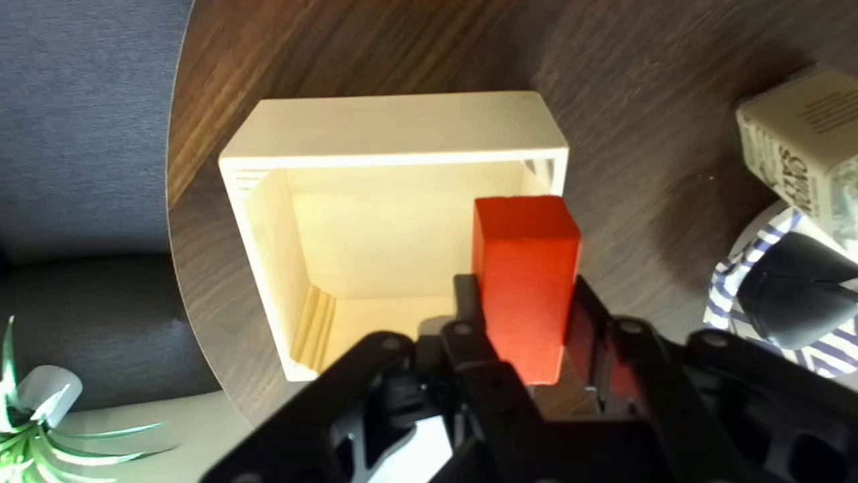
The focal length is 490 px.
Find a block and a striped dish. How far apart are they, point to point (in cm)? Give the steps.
Block: pixel (526, 276), depth ≈ 14.8 cm
Striped dish: pixel (720, 296), depth ≈ 27.5 cm
Offset across the image ≈ 13.4 cm
Depth offset = 27.5 - 14.8 = 12.7 cm
Distance = √(offset across the image² + depth offset²) = √(13.4² + 12.7²) = 18.5 cm
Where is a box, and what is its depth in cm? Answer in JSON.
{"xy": [396, 131], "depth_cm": 20.0}
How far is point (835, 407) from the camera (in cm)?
9.6
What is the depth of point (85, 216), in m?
0.983
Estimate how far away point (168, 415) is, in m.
1.102
